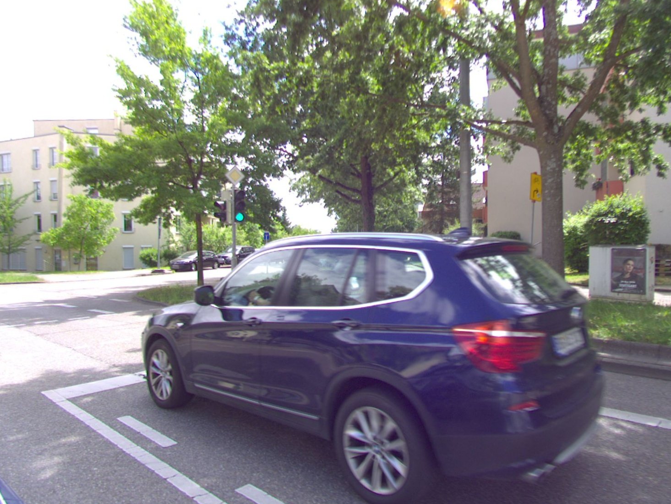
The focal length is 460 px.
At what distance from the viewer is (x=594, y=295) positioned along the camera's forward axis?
2.02 m

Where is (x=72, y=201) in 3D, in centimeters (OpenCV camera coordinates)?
(-1908, -359, 3397)

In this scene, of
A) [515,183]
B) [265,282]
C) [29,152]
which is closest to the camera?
[265,282]

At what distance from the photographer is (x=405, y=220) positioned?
7851 cm

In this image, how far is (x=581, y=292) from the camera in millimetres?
2068

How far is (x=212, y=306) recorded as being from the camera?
553 inches

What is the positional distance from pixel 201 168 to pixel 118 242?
1153 inches

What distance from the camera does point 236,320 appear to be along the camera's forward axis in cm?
1127

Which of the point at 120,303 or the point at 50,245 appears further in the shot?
the point at 50,245

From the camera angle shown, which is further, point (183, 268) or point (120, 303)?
point (183, 268)

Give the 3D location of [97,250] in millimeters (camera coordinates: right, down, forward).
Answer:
(-21418, -168, 42110)

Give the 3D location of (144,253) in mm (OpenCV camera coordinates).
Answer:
(-16628, 150, 40643)

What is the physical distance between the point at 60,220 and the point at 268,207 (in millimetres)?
30929

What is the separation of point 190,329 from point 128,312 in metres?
4.46

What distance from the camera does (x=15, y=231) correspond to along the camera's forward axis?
44228mm

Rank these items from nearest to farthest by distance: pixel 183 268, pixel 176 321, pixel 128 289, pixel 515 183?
pixel 176 321, pixel 128 289, pixel 515 183, pixel 183 268

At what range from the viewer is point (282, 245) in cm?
7126

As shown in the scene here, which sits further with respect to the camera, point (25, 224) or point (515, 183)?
point (25, 224)

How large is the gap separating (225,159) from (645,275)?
1574 centimetres

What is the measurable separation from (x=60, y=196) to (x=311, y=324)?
1528 inches

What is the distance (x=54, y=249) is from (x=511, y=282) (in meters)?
47.7

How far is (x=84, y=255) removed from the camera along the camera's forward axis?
35142mm

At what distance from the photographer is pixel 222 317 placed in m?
11.8
